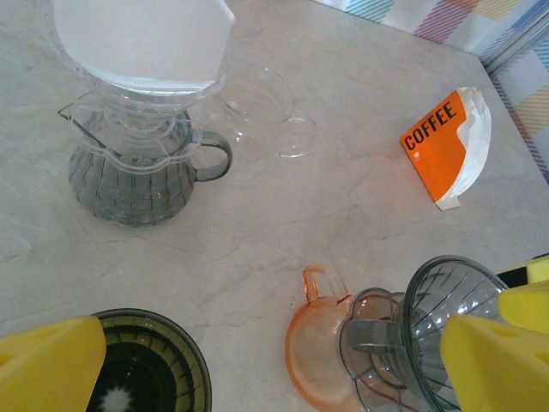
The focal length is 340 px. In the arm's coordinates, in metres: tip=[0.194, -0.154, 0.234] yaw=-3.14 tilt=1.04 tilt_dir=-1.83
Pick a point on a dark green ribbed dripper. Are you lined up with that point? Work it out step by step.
Dark green ribbed dripper: at (147, 370)
Going straight down, the gripper lands at: (176, 374)
Error right in the image ≈ -0.016 m
Error up in the image ≈ 0.003 m
Image right, in the arm's axes = (cos(yaw), sin(yaw)) = (cos(-3.14), sin(-3.14)) = (-1.000, -0.002)
Image up, in the arm's axes = (-sin(yaw), cos(yaw)) = (0.002, -1.000)
Move = error right · image right + error up · image up = -0.016 · (-1.000, -0.002) + 0.003 · (0.002, -1.000) = (0.016, -0.003) m
Goal = tip + move = (0.194, -0.154) + (0.016, -0.003) = (0.210, -0.157) m
Length of the move = √(0.016² + (-0.003)²) = 0.016 m
Lined up (within 0.02 m)? 0.016 < 0.02, so yes
